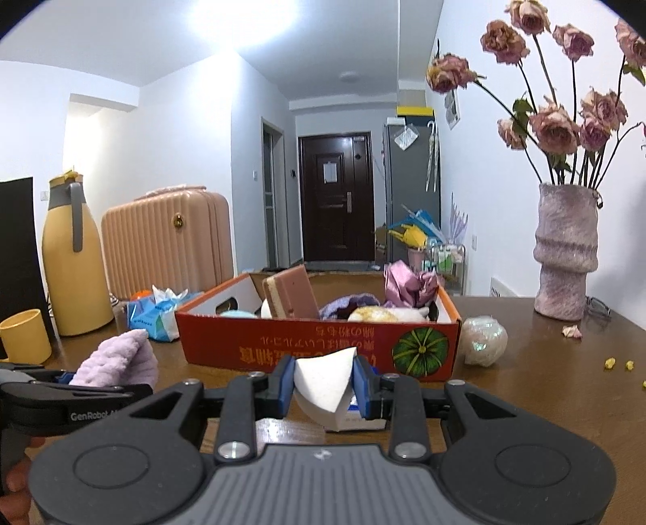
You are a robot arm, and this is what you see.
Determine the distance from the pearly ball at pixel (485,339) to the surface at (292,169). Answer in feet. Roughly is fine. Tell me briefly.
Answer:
It comes to 15ft.
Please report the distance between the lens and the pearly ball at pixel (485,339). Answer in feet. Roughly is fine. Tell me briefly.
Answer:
Roughly 1ft.
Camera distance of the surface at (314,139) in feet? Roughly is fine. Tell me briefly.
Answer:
The depth is 15ft.
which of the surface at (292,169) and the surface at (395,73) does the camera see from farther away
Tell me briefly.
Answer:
The surface at (292,169) is further away.
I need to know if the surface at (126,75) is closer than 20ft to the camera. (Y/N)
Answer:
Y
